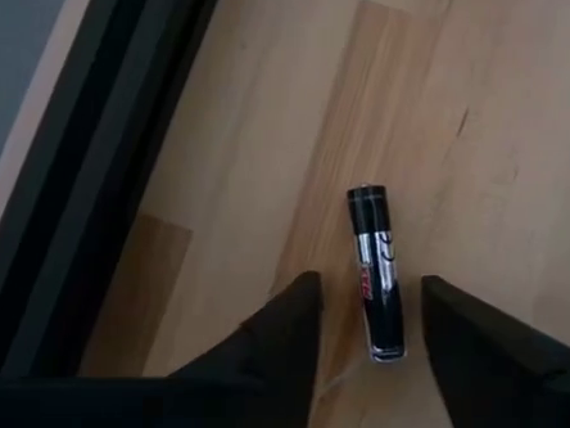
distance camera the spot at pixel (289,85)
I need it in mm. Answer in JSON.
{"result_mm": 107}

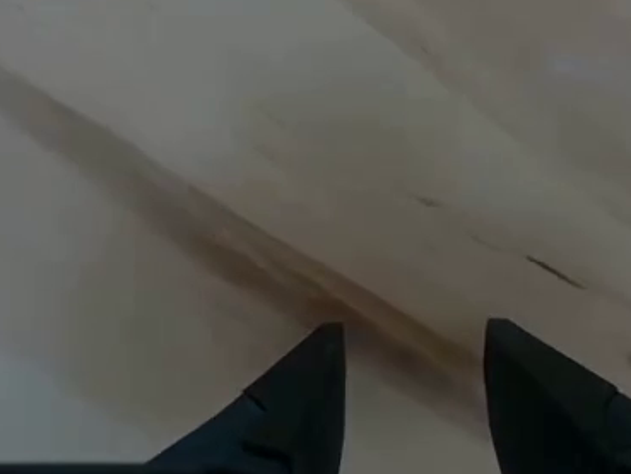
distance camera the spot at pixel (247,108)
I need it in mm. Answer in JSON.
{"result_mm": 107}

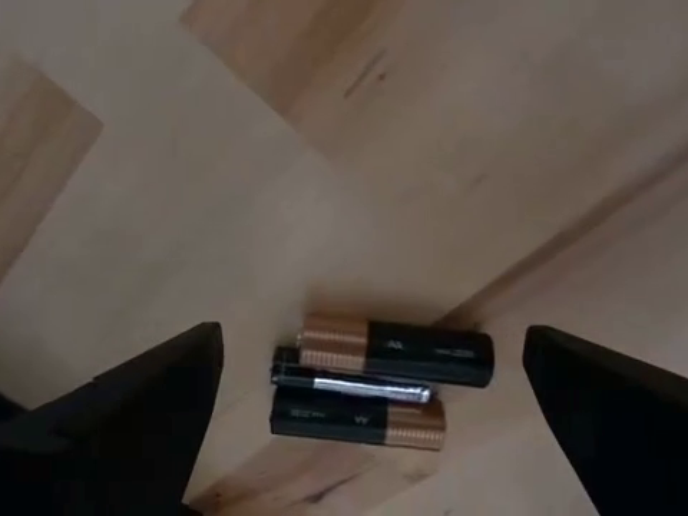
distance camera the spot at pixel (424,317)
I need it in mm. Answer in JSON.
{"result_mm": 125}

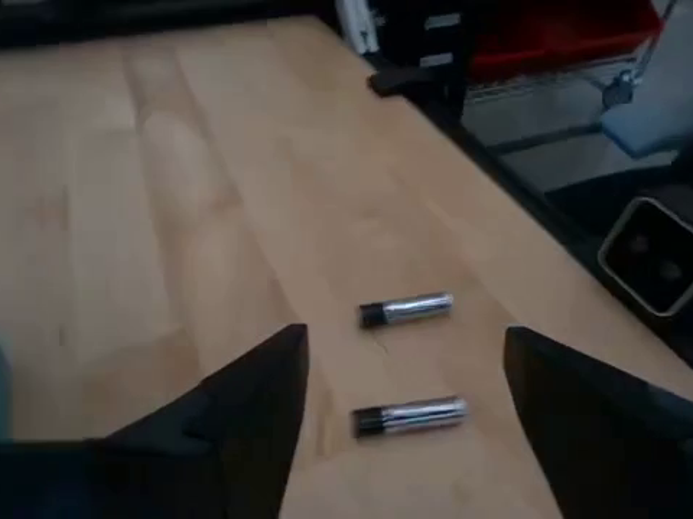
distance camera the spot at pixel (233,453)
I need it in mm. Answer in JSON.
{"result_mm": 62}

